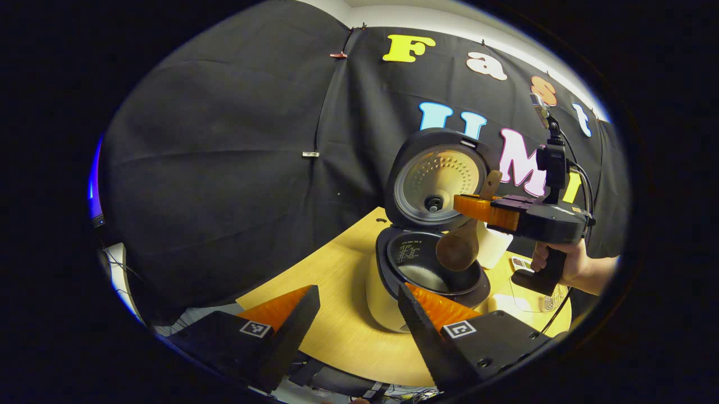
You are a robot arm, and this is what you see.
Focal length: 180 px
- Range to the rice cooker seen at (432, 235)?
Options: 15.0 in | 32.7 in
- 15.0 in
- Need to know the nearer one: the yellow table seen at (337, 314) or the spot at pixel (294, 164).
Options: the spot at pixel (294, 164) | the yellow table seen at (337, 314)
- the yellow table seen at (337, 314)
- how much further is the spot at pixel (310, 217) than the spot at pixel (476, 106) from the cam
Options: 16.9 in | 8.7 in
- 16.9 in
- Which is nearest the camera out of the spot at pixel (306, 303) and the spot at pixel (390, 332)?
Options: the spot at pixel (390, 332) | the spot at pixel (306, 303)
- the spot at pixel (306, 303)
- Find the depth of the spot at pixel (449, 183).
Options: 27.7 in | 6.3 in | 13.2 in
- 13.2 in
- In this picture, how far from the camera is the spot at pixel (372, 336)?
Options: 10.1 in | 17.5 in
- 10.1 in
